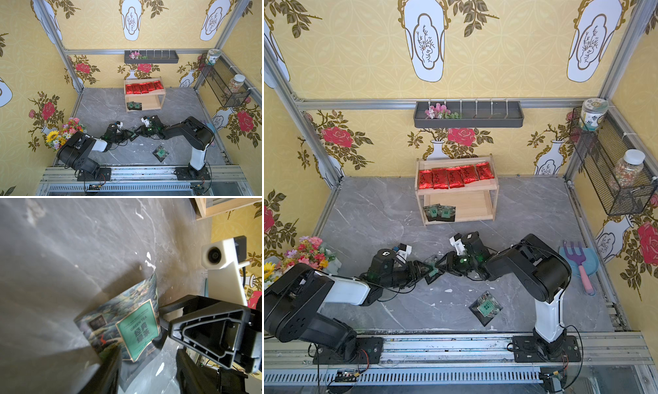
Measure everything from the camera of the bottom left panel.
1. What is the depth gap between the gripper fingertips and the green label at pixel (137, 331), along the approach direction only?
around 21 millimeters
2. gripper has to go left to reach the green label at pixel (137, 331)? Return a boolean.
true
